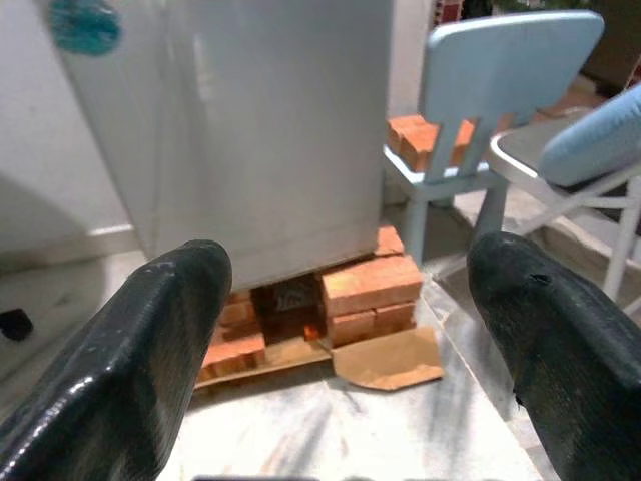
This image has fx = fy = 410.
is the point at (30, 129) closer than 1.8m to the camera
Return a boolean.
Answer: true
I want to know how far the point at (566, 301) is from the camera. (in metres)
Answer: Approximately 0.068m.
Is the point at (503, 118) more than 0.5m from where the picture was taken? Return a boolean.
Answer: true
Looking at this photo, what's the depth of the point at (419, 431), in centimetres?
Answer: Approximately 80.7cm.
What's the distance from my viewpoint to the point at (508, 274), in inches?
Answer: 3.2in or so.
